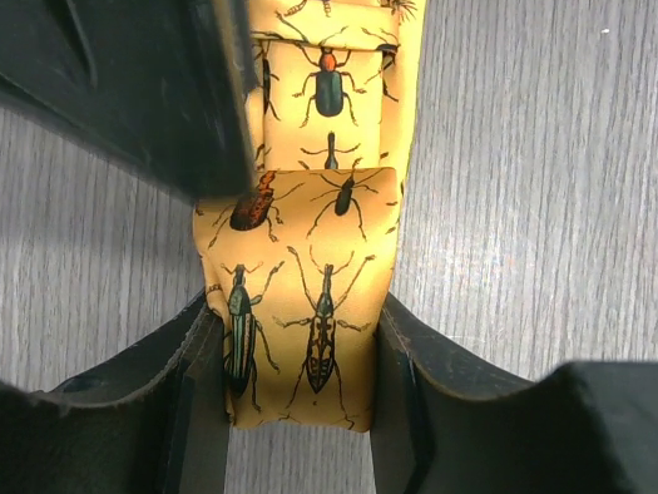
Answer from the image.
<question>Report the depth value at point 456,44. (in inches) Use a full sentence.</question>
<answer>The z-distance from the camera to point 456,44 is 6.2 inches.</answer>
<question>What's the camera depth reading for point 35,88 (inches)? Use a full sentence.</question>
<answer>The depth of point 35,88 is 3.0 inches.</answer>
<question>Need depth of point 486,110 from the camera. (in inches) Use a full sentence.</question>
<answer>The distance between the lens and point 486,110 is 6.3 inches.</answer>
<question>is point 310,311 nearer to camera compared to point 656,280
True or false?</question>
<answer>True</answer>
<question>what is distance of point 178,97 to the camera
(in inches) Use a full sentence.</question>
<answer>Measured from the camera, point 178,97 is 3.2 inches away.</answer>
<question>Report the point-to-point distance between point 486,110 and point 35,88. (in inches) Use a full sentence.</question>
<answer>A string stretched from point 486,110 to point 35,88 would measure 5.1 inches.</answer>
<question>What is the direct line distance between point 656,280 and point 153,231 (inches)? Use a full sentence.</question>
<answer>From point 656,280 to point 153,231 it is 6.5 inches.</answer>
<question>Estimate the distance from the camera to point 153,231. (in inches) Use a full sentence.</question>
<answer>The distance from the camera to point 153,231 comes out to 6.2 inches.</answer>
